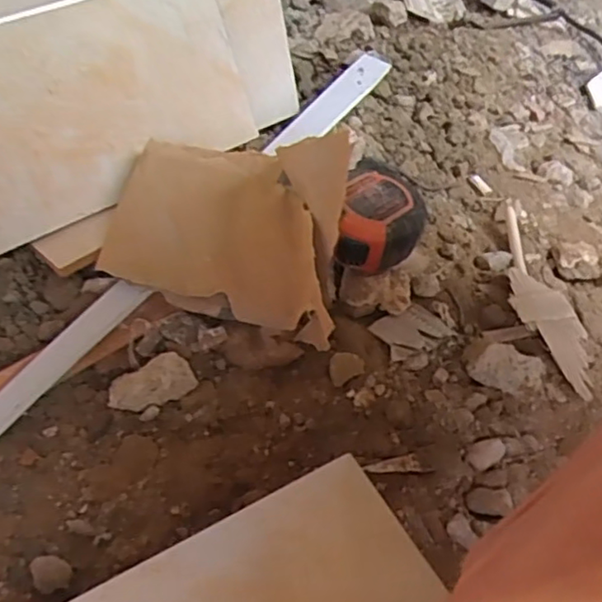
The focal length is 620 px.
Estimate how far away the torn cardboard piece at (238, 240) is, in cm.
44.0
